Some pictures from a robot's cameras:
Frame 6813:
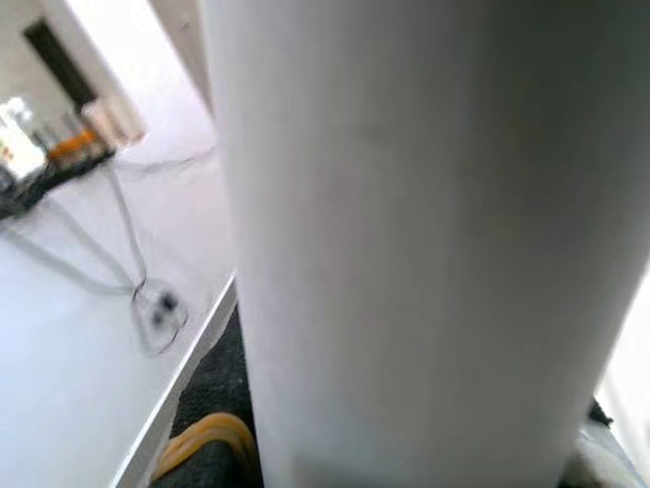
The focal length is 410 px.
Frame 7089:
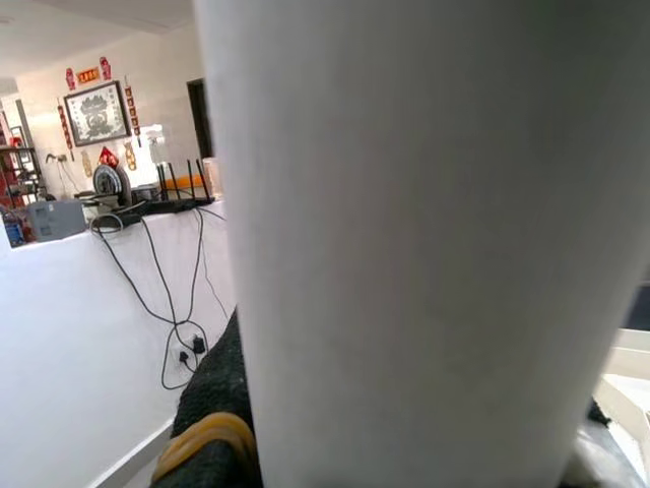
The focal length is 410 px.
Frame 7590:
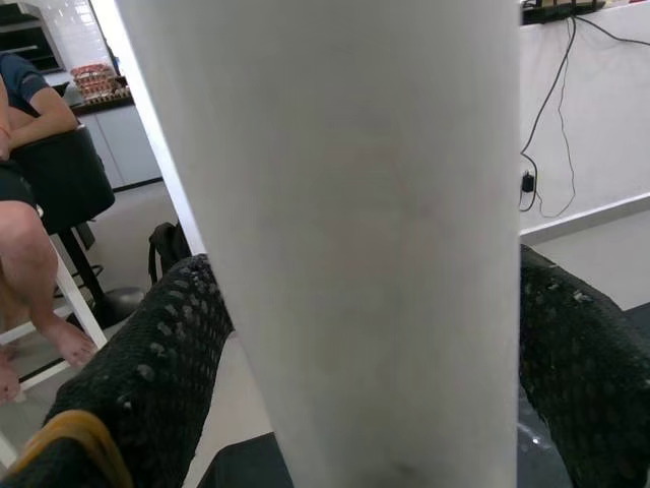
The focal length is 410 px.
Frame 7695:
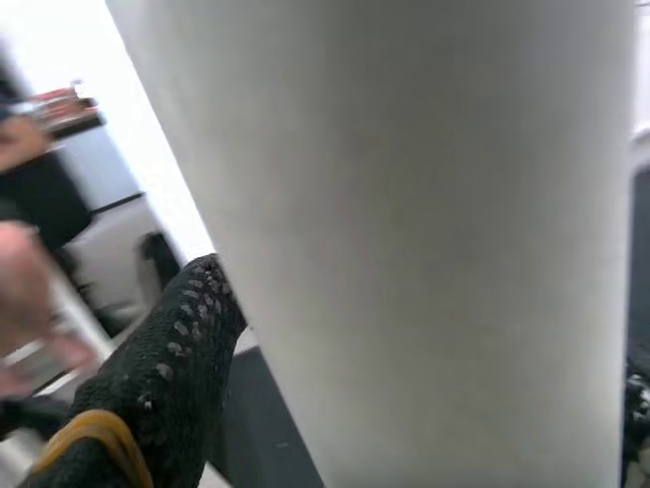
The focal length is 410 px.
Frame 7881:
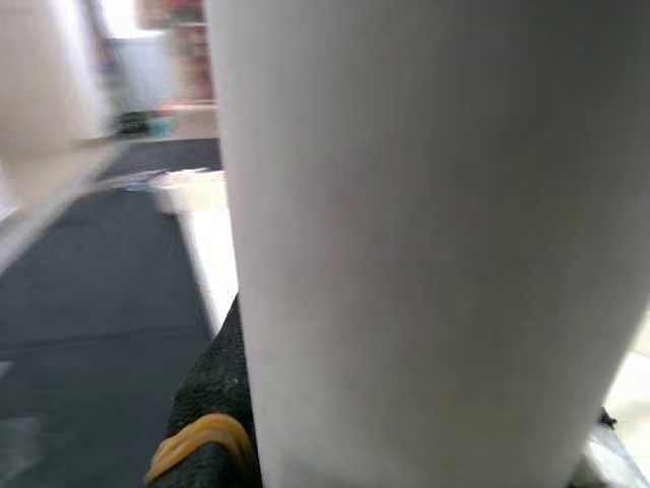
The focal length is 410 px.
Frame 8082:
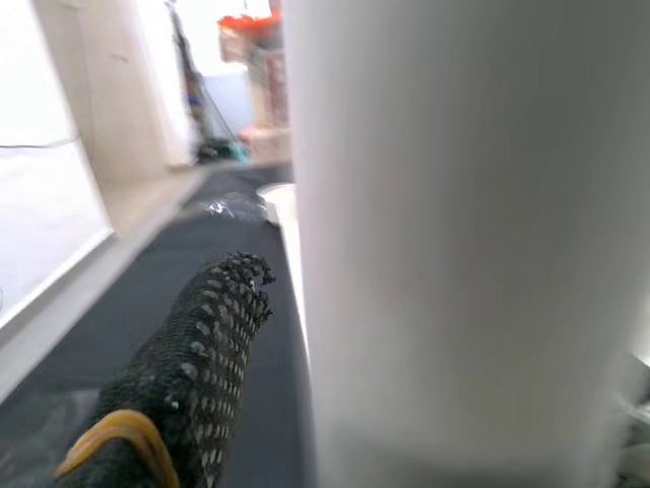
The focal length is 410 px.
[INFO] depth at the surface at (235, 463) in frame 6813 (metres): 0.063
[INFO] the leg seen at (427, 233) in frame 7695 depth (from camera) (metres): 0.046
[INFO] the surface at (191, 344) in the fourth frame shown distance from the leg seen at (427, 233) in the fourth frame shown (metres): 0.041
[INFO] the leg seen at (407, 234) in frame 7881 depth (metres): 0.046
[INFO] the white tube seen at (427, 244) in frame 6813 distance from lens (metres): 0.046
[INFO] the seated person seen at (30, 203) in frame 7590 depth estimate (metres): 0.904
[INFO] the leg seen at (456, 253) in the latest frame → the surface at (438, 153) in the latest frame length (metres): 0.010
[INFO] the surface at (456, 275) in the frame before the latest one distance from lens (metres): 0.046
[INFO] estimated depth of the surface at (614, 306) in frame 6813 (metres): 0.053
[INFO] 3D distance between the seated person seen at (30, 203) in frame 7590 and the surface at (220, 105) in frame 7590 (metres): 1.073
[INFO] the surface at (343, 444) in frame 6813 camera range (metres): 0.060
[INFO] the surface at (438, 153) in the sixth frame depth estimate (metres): 0.038
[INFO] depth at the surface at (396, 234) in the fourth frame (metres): 0.046
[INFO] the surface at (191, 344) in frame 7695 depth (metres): 0.064
